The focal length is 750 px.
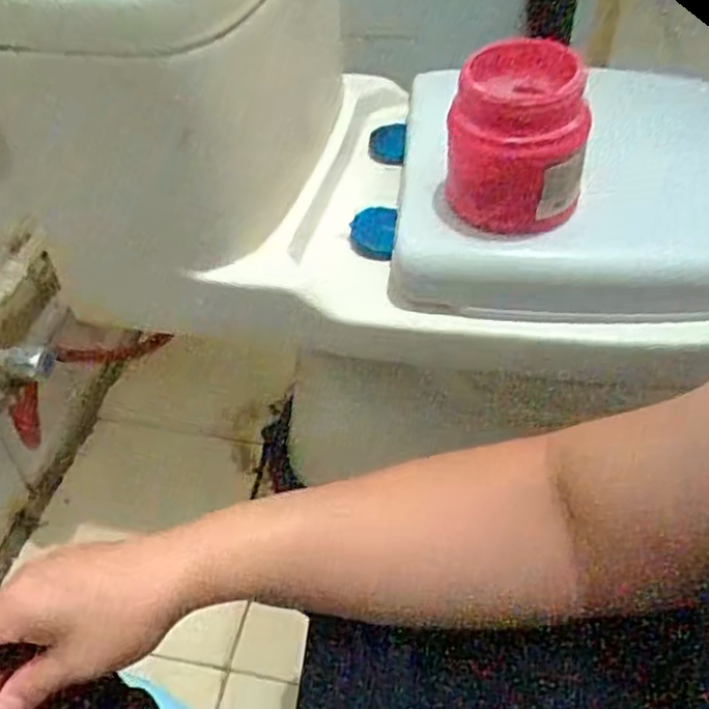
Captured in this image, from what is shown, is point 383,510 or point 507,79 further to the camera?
point 507,79

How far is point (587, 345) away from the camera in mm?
569

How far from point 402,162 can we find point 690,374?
13.83 inches

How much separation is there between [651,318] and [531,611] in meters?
0.266

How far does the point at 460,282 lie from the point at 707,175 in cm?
18.6

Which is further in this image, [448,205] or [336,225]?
[336,225]

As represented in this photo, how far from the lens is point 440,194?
56.2cm

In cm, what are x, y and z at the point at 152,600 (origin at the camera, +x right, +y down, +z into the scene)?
(-9.7, 11.9, 36.1)

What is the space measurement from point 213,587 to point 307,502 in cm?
6.4

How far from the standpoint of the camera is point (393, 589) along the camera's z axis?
386 mm

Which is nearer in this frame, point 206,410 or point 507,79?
point 507,79

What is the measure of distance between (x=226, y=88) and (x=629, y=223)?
0.413 m

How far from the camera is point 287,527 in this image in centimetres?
38.6

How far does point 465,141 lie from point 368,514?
0.273 meters

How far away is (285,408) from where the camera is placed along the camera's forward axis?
101.8cm

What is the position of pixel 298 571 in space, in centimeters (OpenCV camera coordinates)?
(-2.9, 11.0, 38.0)

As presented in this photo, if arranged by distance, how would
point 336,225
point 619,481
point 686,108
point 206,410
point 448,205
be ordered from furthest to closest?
point 206,410
point 336,225
point 448,205
point 686,108
point 619,481

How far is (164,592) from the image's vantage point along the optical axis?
362mm

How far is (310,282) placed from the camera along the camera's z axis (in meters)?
0.585

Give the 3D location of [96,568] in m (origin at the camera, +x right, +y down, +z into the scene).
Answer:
(-0.125, 0.104, 0.363)

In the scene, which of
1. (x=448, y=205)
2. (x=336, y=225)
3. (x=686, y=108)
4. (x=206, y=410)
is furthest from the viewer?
(x=206, y=410)

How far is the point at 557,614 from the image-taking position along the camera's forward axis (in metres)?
0.389

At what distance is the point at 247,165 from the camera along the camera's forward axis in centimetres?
89.7
